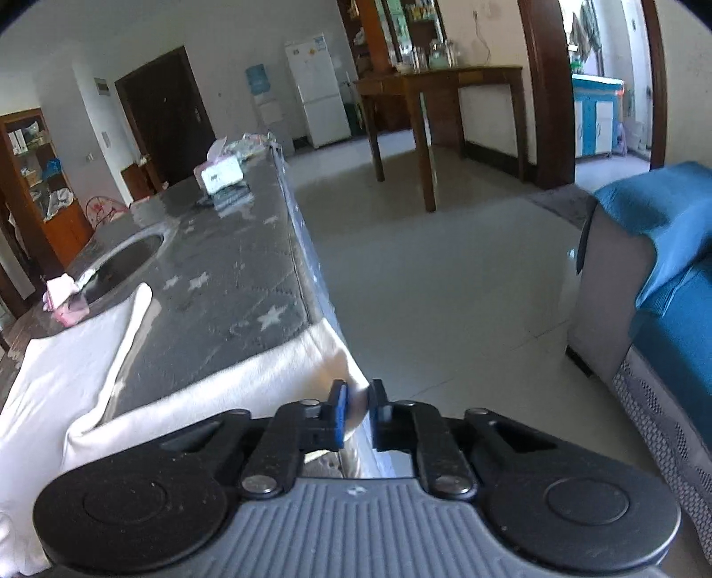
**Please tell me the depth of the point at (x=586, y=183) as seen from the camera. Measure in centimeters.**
Roughly 168.0 cm from the viewpoint.

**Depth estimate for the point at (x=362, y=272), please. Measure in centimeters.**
About 146.4 cm.

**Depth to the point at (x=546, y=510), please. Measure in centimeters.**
Approximately 4.3 cm.

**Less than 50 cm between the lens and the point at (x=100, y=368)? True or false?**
True.

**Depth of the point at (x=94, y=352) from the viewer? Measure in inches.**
It's about 10.3 in away.

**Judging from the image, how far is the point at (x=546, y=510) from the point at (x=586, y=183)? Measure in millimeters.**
That's roughly 2372 mm.

